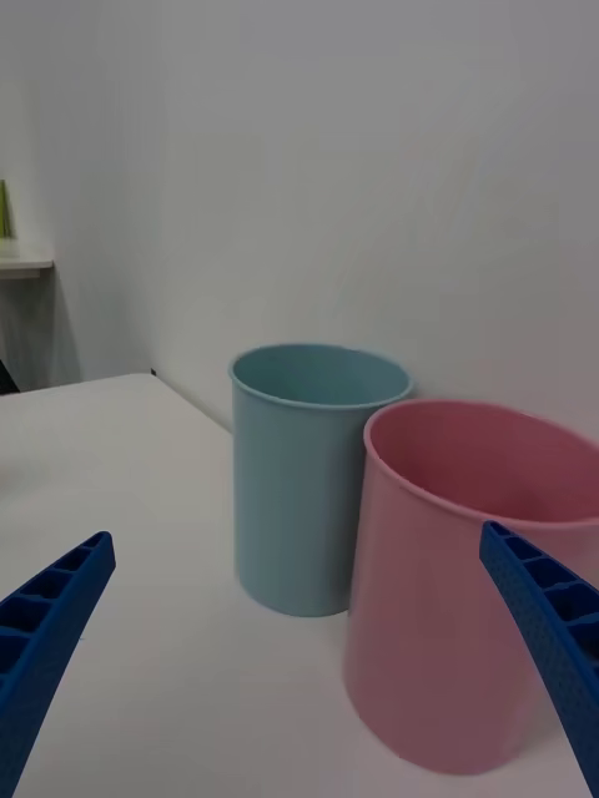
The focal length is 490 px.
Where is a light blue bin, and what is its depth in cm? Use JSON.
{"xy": [298, 447], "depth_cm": 38.4}
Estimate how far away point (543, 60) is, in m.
0.336
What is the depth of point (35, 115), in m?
1.363
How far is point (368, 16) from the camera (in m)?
0.441
